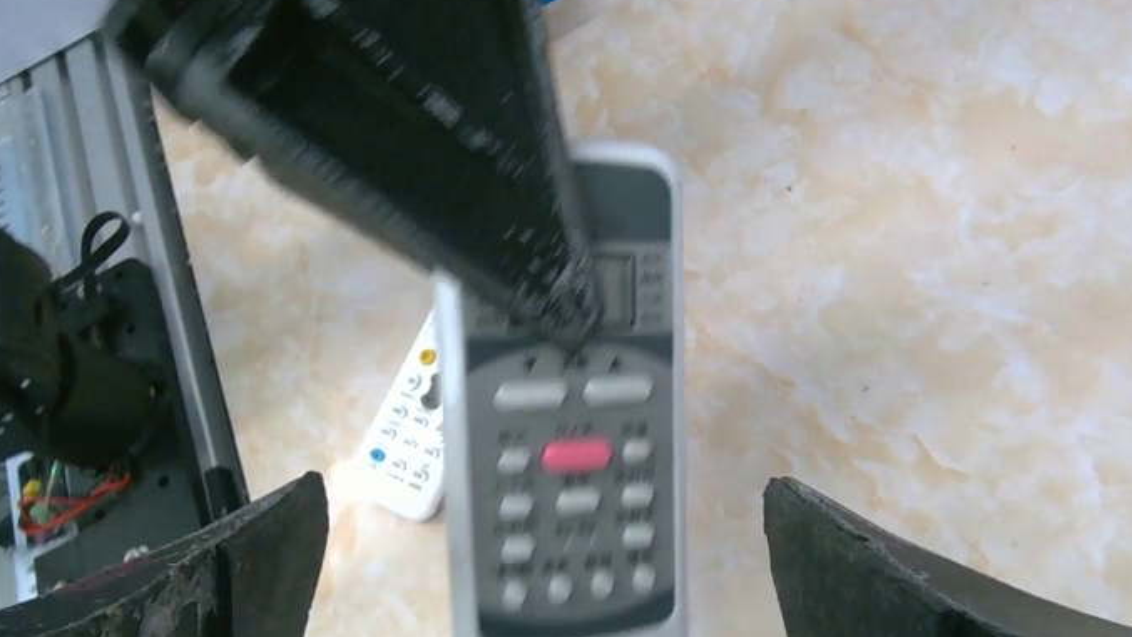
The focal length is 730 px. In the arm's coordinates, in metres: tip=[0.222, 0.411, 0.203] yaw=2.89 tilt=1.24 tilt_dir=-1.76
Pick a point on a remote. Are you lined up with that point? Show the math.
Remote: at (566, 452)
Going straight down, the gripper lands at: (544, 494)
Offset right in the picture ≈ 0.005 m
Offset up in the picture ≈ 0.008 m
Picture right, in the arm's axes = (cos(yaw), sin(yaw)) = (cos(2.89), sin(2.89)) = (-0.969, 0.249)
Picture up, in the arm's axes = (-sin(yaw), cos(yaw)) = (-0.249, -0.969)
Move = offset right · picture right + offset up · picture up = 0.005 · (-0.969, 0.249) + 0.008 · (-0.249, -0.969) = (-0.007, -0.007) m
Goal = tip + move = (0.222, 0.411) + (-0.007, -0.007) = (0.215, 0.404) m
Distance to move = √((-0.007)² + (-0.007)²) = 0.010 m
Lined up (within 0.02 m)? 0.010 < 0.02, so yes
